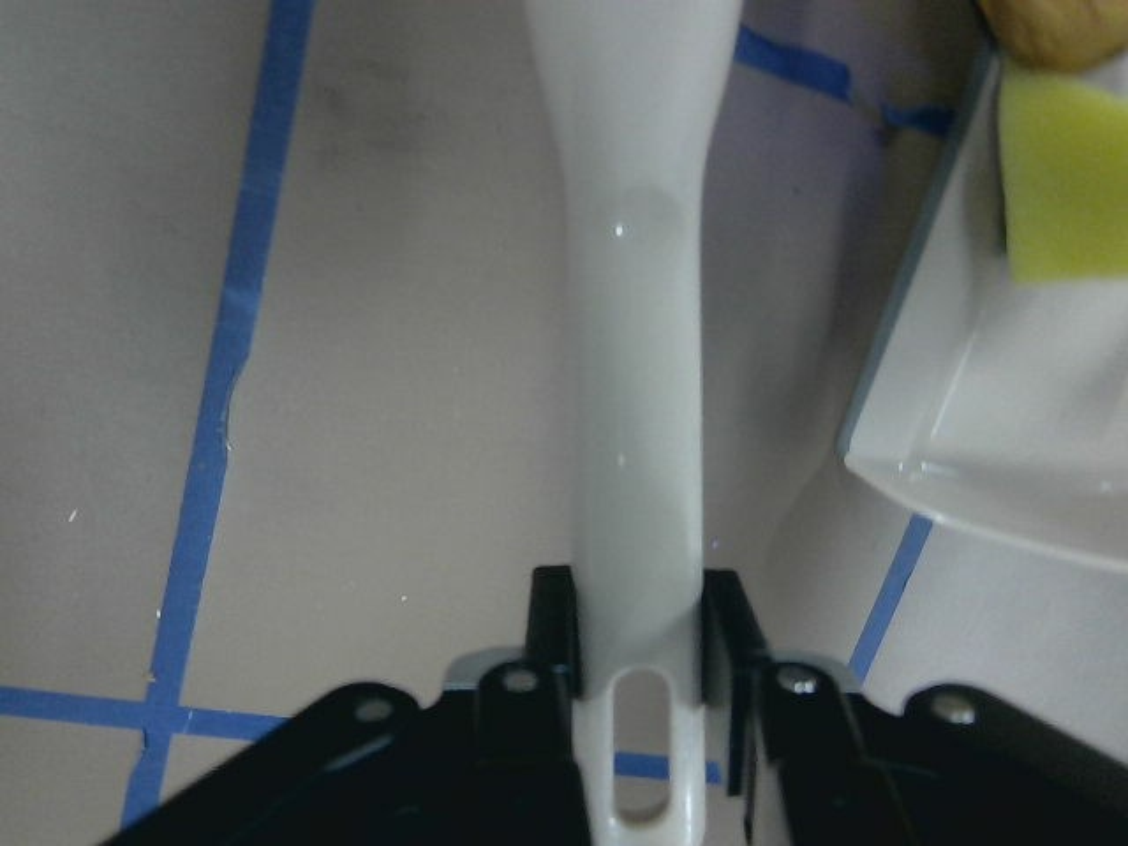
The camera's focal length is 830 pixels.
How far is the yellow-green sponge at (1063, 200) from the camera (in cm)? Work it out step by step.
Actual size ≈ 5.8 cm
Edge pixels: (1063, 74), (1063, 279)
Size in pixels = 279 - 74 = 205 px
Distance = focal length * actual size / size in pixels = 830 * 5.8 / 205 = 23.5 cm
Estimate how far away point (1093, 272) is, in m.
0.24
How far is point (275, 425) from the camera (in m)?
0.24
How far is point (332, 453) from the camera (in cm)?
24.5
